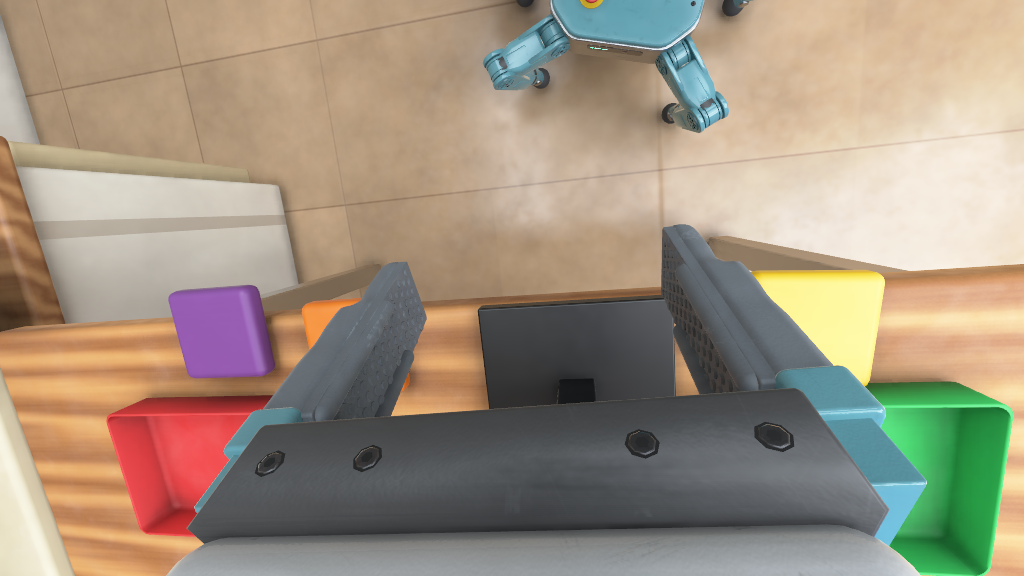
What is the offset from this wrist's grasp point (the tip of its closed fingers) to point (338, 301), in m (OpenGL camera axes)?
(-0.165, -0.017, -0.203)

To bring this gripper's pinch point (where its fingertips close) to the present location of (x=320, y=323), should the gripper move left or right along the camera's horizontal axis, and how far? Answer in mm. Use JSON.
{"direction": "left", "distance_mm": 181}

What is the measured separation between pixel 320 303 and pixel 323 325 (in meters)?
0.02

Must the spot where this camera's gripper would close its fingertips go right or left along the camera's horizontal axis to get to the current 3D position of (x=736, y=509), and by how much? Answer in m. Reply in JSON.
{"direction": "right", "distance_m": 0.019}

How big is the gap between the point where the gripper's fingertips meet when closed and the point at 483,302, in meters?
0.21

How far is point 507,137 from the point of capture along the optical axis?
106.9 cm

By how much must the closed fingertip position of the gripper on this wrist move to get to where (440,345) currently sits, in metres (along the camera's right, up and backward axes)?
(-0.075, -0.058, -0.213)

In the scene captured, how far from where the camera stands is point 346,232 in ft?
3.93

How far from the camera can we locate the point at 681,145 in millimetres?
1006

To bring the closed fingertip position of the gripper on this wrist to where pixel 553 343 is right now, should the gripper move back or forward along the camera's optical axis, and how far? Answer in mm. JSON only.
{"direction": "forward", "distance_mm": 179}

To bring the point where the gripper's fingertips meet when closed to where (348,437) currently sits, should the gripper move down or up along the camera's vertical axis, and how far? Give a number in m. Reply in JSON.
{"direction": "down", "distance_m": 0.030}

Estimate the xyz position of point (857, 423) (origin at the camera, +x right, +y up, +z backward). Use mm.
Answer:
(57, -22, -65)

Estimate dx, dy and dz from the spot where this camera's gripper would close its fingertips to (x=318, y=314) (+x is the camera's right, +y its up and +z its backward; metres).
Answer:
(-0.182, -0.028, -0.201)

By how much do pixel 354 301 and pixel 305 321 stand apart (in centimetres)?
5.2

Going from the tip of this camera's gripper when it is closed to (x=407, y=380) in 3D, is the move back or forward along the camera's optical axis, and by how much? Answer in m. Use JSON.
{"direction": "forward", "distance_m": 0.213}

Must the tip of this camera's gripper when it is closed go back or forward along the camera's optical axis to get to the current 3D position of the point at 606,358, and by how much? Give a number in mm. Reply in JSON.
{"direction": "forward", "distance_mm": 175}

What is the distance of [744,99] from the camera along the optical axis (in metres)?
0.96

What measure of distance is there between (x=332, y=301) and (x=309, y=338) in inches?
1.62

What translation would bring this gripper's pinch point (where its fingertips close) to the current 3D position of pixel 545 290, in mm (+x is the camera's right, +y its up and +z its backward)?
(88, -12, -983)

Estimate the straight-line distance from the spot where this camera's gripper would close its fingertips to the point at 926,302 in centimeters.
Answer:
33.4
